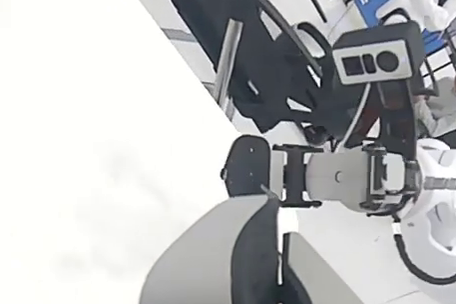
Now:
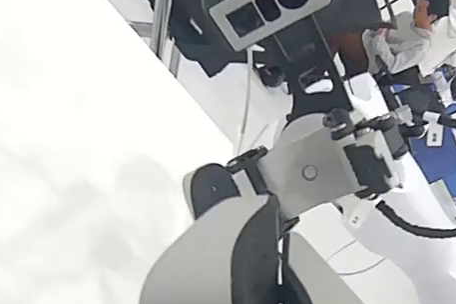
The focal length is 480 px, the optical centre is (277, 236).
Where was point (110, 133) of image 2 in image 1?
[182, 175]
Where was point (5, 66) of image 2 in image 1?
[105, 115]
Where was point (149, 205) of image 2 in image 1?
hidden
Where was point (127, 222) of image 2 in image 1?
hidden
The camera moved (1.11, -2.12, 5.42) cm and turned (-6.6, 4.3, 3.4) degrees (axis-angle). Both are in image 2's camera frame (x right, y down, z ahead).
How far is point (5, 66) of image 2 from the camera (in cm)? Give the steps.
Match in image 1: (105, 115)
Lens distortion: too large to triangulate
Depth ≈ 38.2 cm
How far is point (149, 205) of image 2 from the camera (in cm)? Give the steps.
Match in image 1: hidden, so can't triangulate
Depth ≈ 47.6 cm
